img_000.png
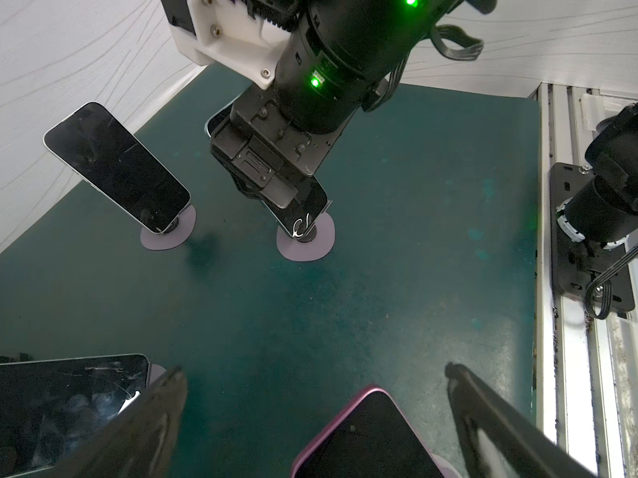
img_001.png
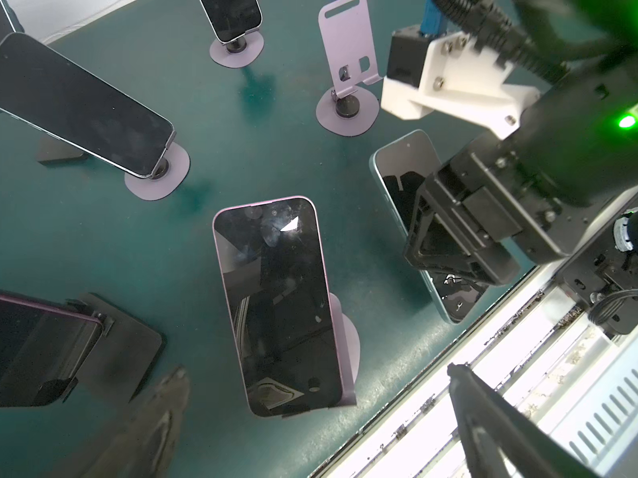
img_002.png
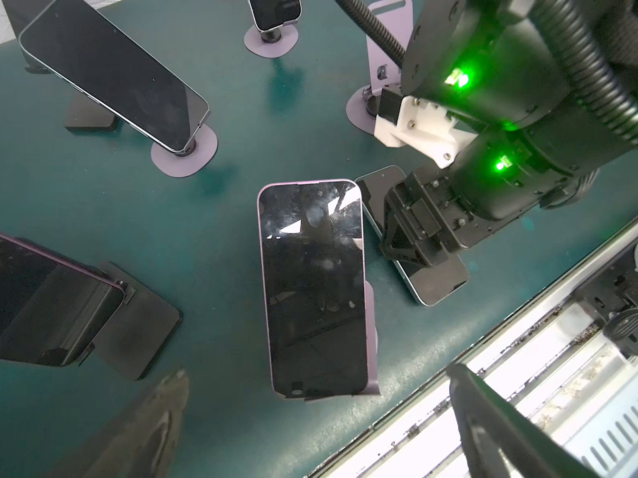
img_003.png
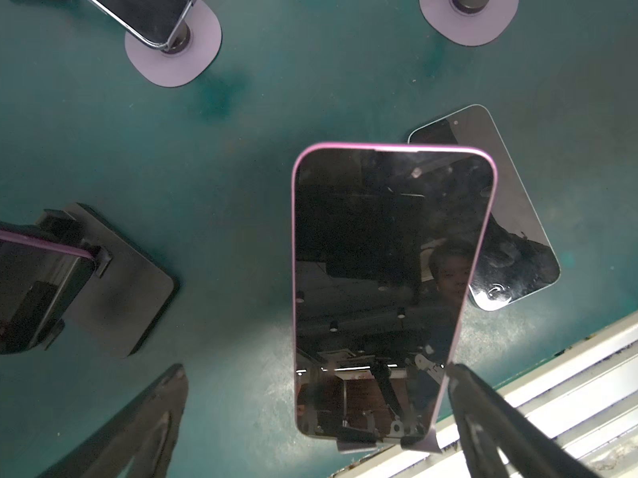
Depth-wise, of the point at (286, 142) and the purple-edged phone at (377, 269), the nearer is the purple-edged phone at (377, 269).
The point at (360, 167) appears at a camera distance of 0.091 metres.
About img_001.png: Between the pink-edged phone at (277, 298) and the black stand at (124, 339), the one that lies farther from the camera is the black stand.
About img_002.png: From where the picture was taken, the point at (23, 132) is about 0.363 metres away.
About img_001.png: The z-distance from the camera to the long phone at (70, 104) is 0.254 metres.
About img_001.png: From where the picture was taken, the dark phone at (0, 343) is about 0.194 metres away.
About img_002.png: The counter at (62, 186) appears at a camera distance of 0.334 metres.
